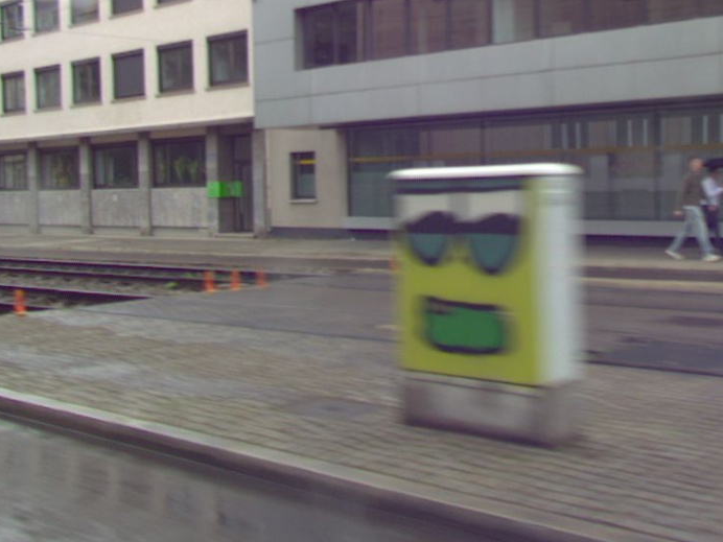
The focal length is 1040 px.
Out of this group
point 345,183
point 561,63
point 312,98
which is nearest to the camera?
point 561,63

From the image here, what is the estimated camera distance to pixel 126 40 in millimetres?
38073

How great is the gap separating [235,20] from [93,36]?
8.85m

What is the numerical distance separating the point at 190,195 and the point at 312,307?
82.7 feet

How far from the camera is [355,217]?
29551mm

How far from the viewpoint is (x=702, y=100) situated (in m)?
21.5

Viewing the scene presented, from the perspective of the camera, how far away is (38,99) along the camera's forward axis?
4356 centimetres

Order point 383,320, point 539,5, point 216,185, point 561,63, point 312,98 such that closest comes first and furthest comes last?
point 383,320
point 561,63
point 539,5
point 312,98
point 216,185

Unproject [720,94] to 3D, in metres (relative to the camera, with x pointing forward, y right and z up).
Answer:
(19.41, 6.95, 3.29)

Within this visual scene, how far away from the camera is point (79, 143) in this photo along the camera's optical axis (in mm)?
40716

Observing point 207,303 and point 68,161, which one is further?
point 68,161

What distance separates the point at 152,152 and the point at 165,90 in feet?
7.66

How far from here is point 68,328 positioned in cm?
1000

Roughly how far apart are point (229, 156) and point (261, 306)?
78.2ft

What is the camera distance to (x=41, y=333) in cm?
979

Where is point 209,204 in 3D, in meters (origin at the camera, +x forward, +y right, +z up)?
(34.74, -4.91, 2.14)

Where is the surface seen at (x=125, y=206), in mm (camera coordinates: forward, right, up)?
(38598, -8399, 2309)

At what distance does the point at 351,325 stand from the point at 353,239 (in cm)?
1887

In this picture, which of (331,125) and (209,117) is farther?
(209,117)

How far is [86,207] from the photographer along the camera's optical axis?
4054cm

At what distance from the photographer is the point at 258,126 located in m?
32.6

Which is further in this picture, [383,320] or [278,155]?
[278,155]

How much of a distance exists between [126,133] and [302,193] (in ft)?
32.3
